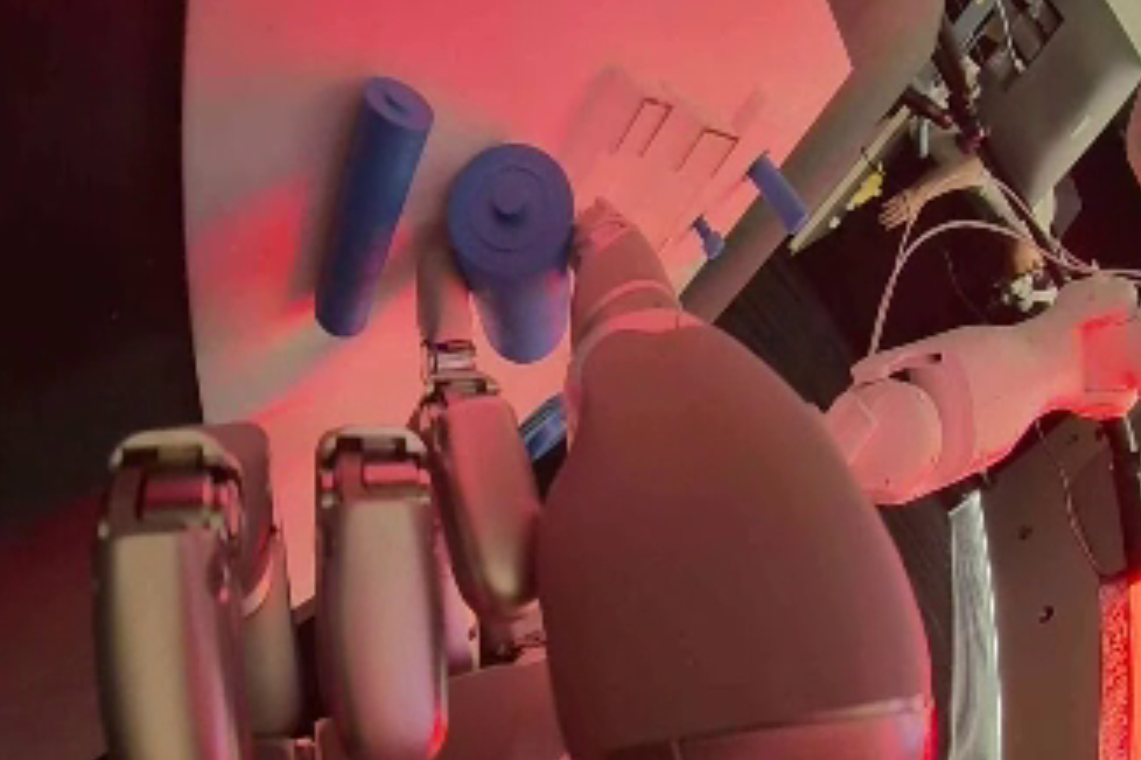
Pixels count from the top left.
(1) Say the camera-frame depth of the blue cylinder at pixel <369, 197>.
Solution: About 84 millimeters.
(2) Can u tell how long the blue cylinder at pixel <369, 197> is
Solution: About 49 millimeters.
